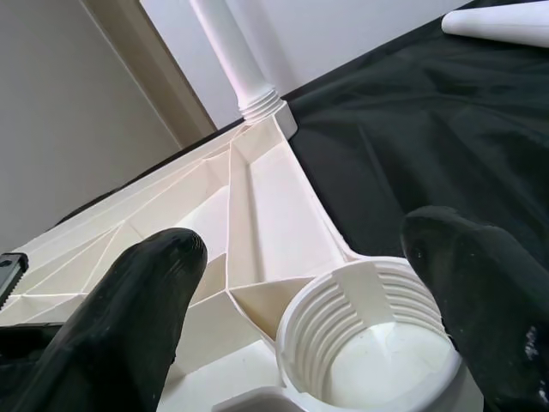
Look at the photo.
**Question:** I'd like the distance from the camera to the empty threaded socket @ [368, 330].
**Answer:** 6 inches

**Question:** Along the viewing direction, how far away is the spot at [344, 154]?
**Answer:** 15 inches

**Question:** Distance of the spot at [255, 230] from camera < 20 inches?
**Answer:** yes

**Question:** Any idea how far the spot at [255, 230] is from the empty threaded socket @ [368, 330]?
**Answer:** 6 inches

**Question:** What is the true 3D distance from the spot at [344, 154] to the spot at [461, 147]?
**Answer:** 5 inches

